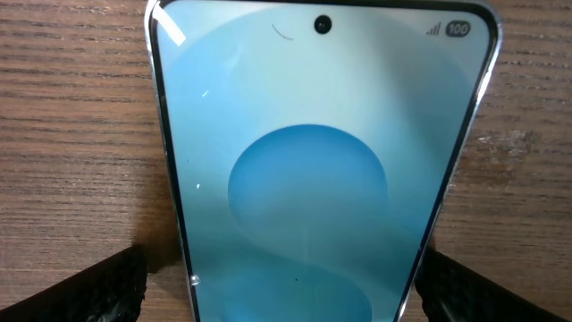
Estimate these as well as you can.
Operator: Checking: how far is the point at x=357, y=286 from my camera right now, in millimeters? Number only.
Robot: 91
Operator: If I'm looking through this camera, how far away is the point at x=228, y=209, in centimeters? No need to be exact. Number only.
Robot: 8
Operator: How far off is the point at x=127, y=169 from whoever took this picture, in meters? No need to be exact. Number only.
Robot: 0.08
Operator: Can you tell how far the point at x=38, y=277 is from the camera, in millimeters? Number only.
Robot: 102
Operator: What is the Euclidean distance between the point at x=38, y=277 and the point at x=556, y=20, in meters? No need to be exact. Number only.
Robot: 0.17
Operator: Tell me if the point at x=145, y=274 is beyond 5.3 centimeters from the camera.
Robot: yes
